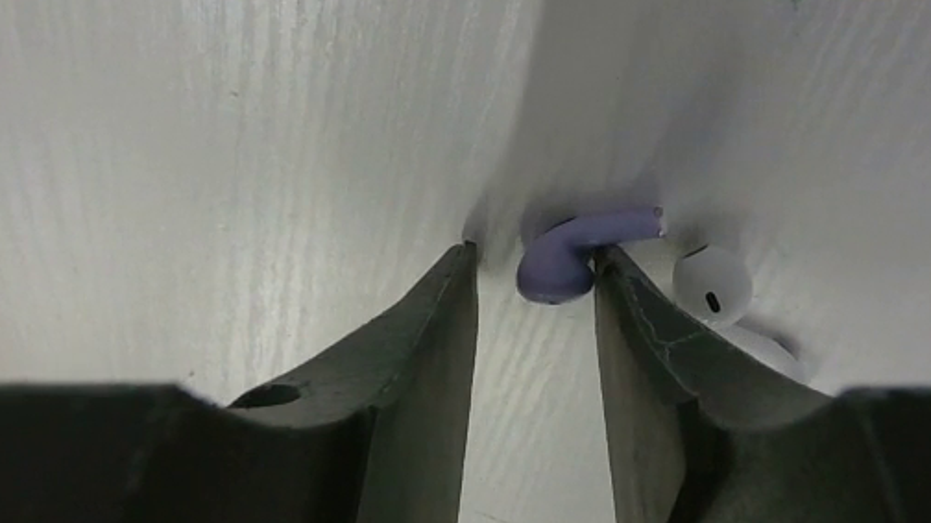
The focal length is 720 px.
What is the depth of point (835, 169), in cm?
13.6
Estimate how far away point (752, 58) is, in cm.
12.4
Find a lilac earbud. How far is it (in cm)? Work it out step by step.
Position in the image: (555, 276)
Opposite edges: (520, 293), (649, 207)
Span in the image = sqrt((649 - 520)^2 + (293 - 207)^2) = 155 px
Physical span ≈ 3.2 cm
Distance from the camera = focal length * physical span / span in the image = 720 * 3.2 / 155 = 14.9 cm
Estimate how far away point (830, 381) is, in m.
0.171
